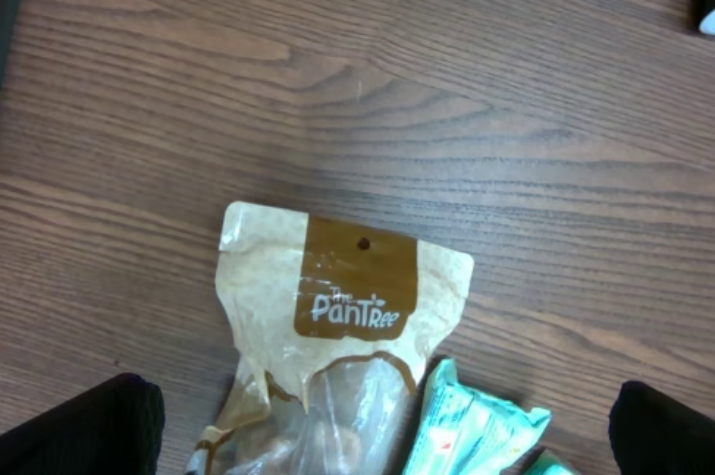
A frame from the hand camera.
**Question:** Camera view: the snack pouch @ 342,293 left or right of the gripper?
[A] right
[B] left
**Answer:** [B]

**Question:** How far in the gripper's pointing direction does the snack pouch @ 342,293 lie beyond the fingertips?
[A] 200 millimeters
[B] 142 millimeters
**Answer:** [B]

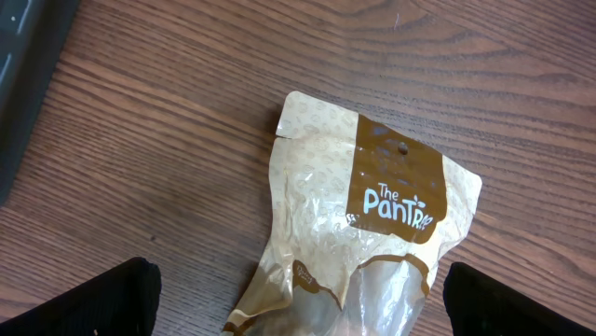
**Question:** Camera view: the brown snack pouch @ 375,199 left or right of the gripper?
[A] left
[B] right
**Answer:** [B]

**Question:** How far in the gripper's pointing direction does the brown snack pouch lie beyond the fingertips?
[A] 15 millimeters
[B] 31 millimeters
[C] 65 millimeters
[D] 7 millimeters
**Answer:** [C]

